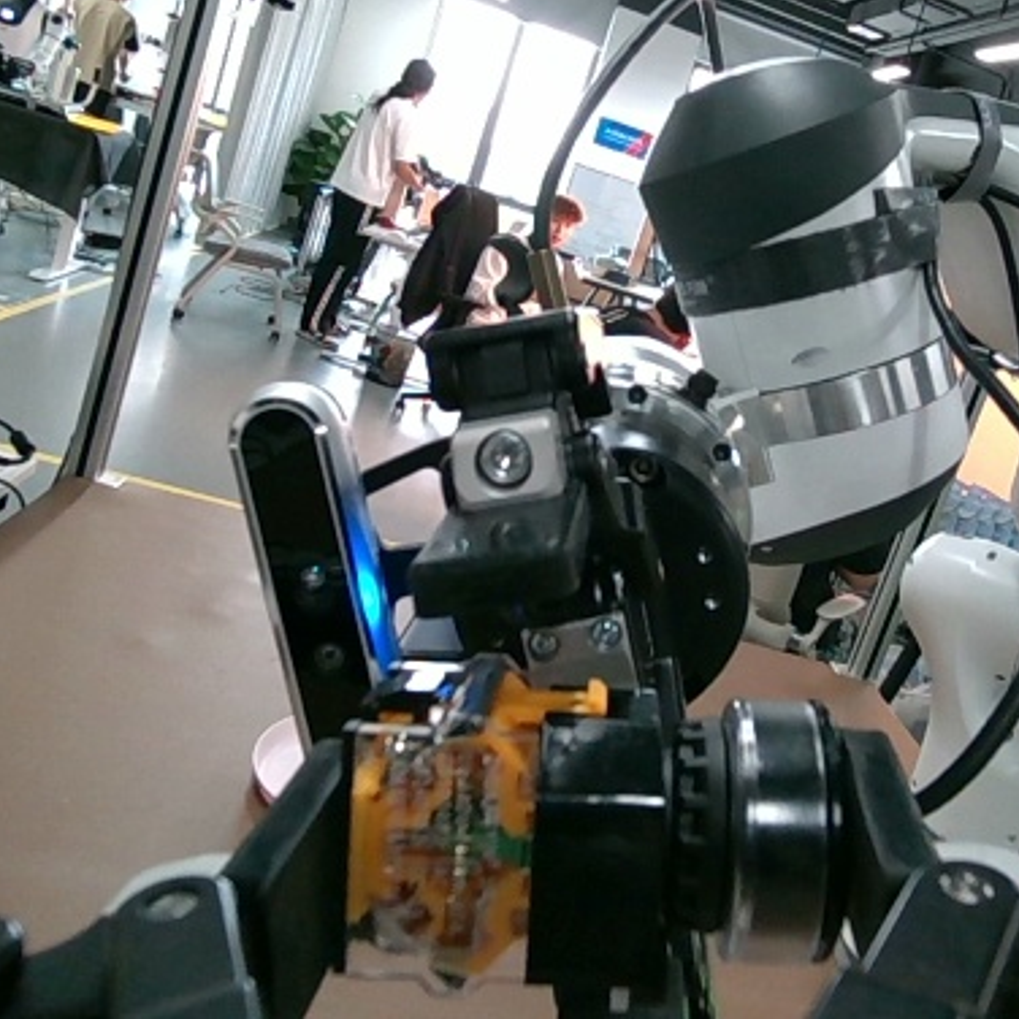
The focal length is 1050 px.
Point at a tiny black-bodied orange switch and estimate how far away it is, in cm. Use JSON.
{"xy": [443, 841], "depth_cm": 13.4}
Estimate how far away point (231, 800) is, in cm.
87.9
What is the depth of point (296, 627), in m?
0.239
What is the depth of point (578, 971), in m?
0.132
